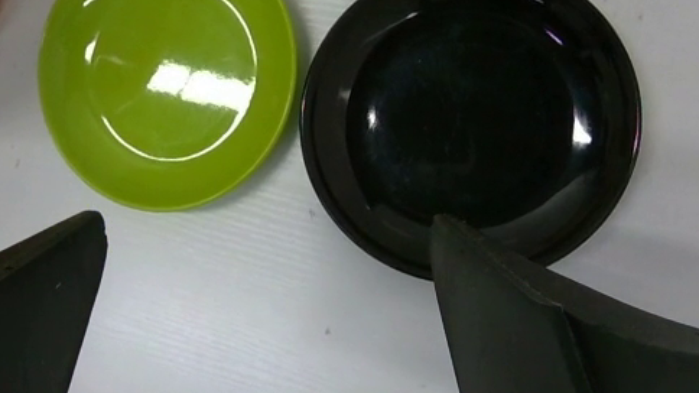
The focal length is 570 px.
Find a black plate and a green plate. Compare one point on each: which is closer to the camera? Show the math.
Black plate: at (471, 93), depth ≈ 26.8 cm
Green plate: at (166, 71), depth ≈ 30.8 cm
Comparison: 26.8 < 30.8
Closer: black plate
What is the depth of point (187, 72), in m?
0.305
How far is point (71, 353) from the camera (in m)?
0.127
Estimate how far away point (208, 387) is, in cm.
31.3
